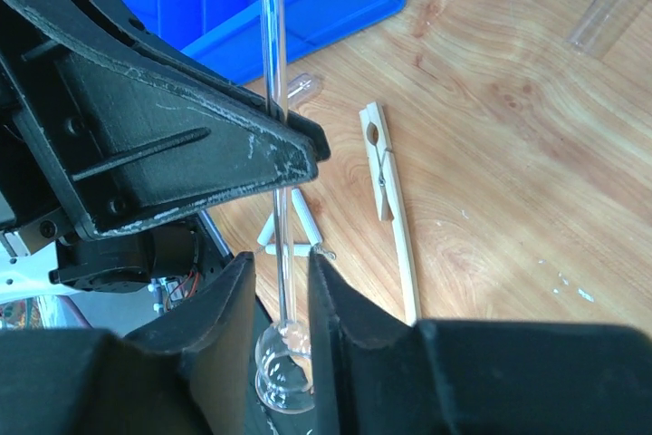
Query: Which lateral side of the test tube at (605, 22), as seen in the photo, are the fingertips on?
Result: Left
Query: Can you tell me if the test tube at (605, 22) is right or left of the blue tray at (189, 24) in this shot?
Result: Right
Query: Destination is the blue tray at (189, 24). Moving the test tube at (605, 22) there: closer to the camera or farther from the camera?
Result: Farther
